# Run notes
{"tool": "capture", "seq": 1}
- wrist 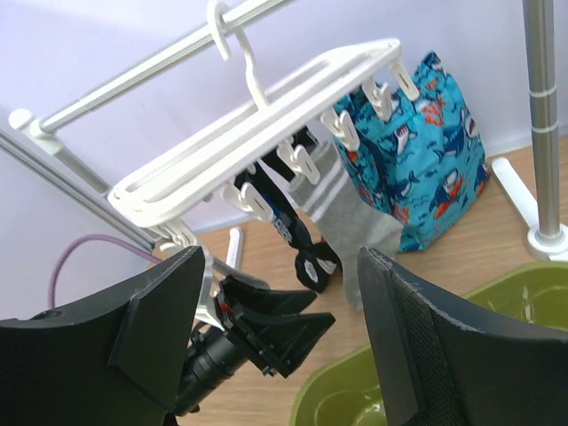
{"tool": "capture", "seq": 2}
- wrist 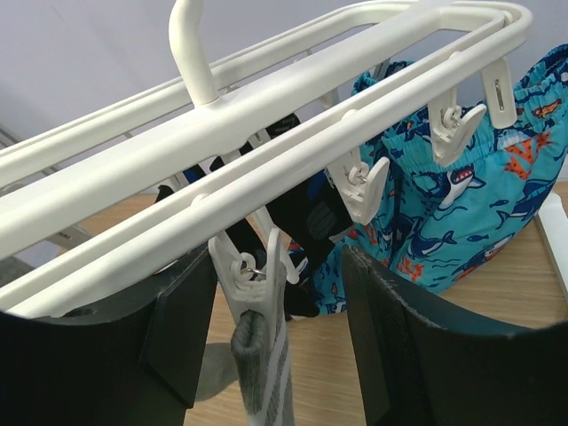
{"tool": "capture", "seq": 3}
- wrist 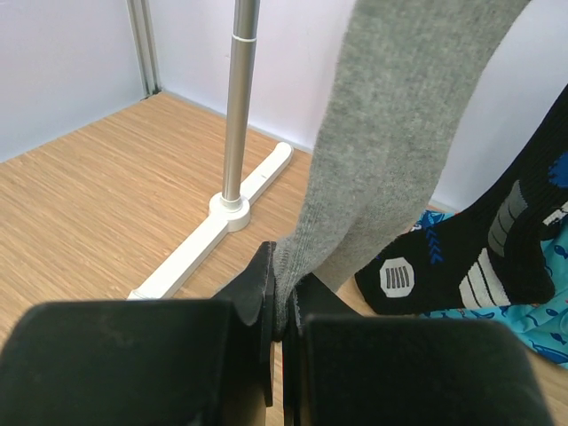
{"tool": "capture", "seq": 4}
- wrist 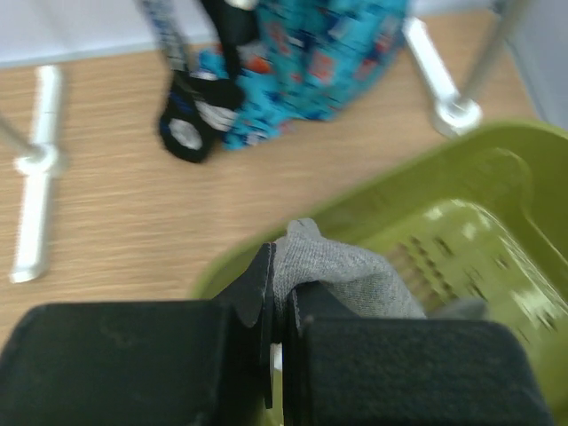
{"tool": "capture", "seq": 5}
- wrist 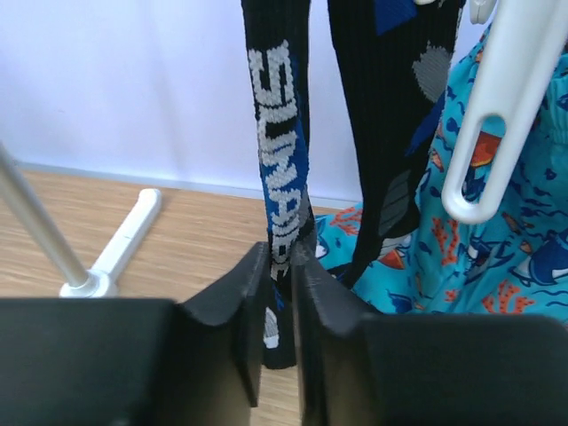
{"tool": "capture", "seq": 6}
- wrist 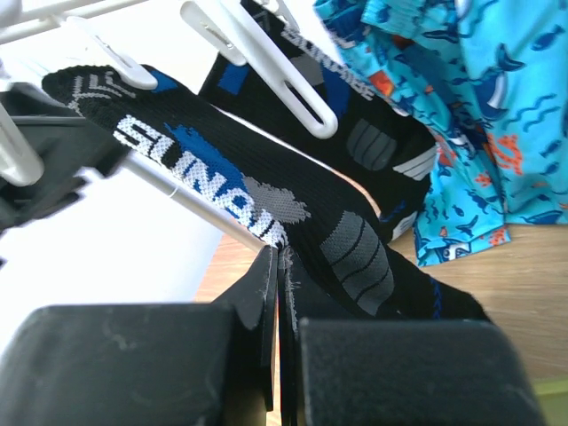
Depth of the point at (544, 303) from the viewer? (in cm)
30.6 centimeters
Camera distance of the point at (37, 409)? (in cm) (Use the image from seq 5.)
2.9 centimeters
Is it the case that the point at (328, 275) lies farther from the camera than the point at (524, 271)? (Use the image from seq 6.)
No
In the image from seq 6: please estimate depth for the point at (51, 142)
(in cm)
20.6 centimeters
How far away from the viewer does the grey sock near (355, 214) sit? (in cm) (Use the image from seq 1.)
40.8 centimeters
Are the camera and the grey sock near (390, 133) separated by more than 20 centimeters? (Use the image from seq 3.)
No
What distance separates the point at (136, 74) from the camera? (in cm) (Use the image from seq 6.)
15.6 centimeters
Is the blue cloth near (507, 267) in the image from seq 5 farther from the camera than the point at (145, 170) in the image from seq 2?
Yes
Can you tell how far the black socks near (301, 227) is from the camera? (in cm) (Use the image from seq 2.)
37.2 centimeters
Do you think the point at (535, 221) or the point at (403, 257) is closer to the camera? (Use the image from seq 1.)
The point at (535, 221)
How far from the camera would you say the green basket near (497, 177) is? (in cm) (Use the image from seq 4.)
37.4 centimeters
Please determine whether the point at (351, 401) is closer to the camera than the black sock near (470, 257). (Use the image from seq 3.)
Yes
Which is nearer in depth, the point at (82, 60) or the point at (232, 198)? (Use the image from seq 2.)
The point at (232, 198)
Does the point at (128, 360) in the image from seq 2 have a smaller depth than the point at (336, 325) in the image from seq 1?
Yes
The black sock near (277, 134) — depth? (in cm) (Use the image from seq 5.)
10.5 centimeters
